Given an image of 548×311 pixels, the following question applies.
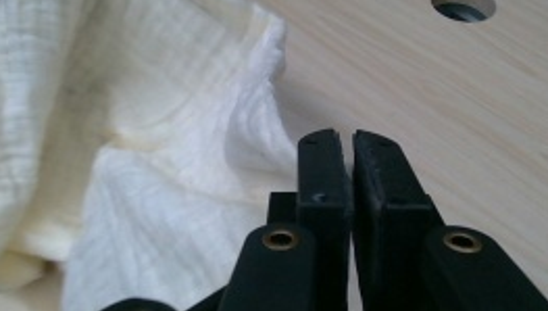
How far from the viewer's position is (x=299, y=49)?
1.034 feet

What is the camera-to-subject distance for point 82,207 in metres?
0.211

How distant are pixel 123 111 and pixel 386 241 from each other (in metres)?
0.168

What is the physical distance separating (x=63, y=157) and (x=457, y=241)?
0.614ft

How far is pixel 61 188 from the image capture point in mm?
210

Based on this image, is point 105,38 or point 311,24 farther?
point 311,24

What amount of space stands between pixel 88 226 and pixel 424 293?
158 mm

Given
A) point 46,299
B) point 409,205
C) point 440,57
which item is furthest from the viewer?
point 440,57

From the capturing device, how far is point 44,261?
230 mm

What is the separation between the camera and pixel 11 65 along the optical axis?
176 millimetres

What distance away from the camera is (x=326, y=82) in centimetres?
29.5

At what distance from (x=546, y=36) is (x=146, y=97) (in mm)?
280

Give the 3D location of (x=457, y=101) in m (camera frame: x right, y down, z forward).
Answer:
(0.116, -0.034, 0.280)

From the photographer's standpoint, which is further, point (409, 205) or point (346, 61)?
point (346, 61)

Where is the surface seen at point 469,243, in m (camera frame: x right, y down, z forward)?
(0.030, 0.013, 0.068)

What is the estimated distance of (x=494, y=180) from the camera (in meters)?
0.244

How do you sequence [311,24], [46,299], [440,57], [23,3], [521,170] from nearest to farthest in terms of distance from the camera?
[23,3] < [46,299] < [521,170] < [440,57] < [311,24]

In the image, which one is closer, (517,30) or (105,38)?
(105,38)

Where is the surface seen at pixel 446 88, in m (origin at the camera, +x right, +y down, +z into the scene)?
(0.112, -0.043, 0.286)

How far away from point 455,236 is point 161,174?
0.477 ft

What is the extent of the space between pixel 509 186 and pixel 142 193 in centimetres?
19.0

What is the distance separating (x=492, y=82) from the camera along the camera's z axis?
0.288m

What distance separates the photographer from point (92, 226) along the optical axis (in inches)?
7.56
